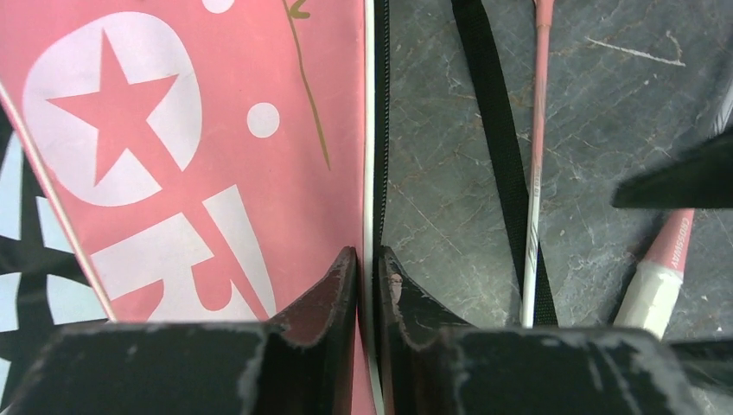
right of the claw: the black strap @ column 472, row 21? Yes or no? Yes
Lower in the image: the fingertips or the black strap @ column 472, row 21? The fingertips
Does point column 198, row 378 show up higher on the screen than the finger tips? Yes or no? No
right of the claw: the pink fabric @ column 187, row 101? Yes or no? No
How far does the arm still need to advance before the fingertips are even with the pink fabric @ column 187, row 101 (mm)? Approx. 102 mm
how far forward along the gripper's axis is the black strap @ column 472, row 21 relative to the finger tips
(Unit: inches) Approx. 6.6 in
